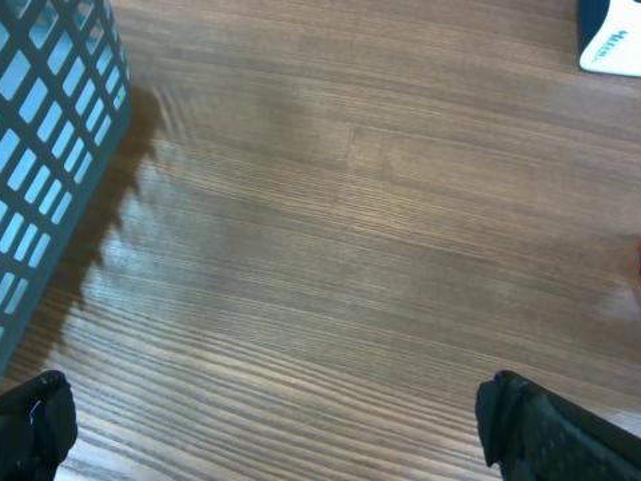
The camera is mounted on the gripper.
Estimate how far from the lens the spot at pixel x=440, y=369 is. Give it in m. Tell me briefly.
The distance from the camera to the spot at pixel x=440, y=369 is 0.353 metres.
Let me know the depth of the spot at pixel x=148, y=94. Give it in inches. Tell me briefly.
In camera coordinates, the spot at pixel x=148, y=94 has a depth of 16.2 inches.
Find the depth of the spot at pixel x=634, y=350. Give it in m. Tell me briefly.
The camera is separated from the spot at pixel x=634, y=350 by 0.372 metres.
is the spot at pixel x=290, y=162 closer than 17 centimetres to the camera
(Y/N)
N
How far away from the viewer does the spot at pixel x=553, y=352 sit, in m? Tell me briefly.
The camera is separated from the spot at pixel x=553, y=352 by 0.366 metres.
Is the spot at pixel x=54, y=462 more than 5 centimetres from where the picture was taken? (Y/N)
Y
